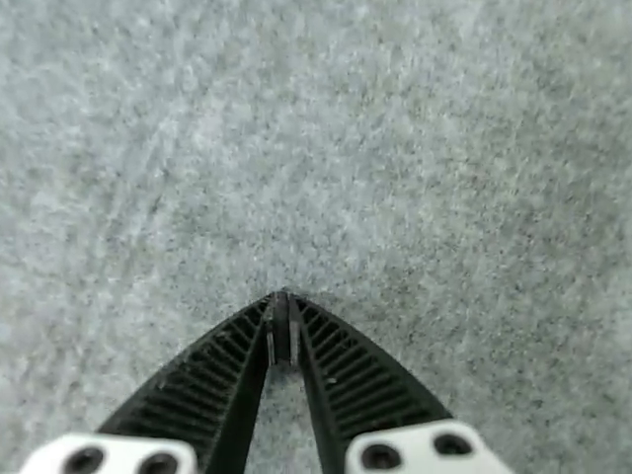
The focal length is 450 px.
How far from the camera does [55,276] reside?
120 millimetres

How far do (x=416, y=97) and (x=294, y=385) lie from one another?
0.084 meters

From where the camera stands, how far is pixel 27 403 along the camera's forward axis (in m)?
0.122

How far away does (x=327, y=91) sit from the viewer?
0.388 feet

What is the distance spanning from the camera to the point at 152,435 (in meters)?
0.079

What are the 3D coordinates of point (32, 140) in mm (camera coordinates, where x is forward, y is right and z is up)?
(119, -72, 24)

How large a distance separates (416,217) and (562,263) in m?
0.041

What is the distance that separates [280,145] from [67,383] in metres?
0.086

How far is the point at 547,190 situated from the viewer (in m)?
0.120

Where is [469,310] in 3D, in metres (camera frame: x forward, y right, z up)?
(0.121, 0.044, -0.021)

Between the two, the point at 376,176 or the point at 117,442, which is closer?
the point at 117,442

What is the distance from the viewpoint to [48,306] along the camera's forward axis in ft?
0.396

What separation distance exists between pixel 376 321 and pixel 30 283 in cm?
9.3

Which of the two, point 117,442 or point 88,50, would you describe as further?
point 88,50

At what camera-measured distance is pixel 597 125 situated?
0.120 metres

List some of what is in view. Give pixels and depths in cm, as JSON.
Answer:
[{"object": "grey felt", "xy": [415, 148], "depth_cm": 11.9}]

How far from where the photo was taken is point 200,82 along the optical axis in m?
0.118
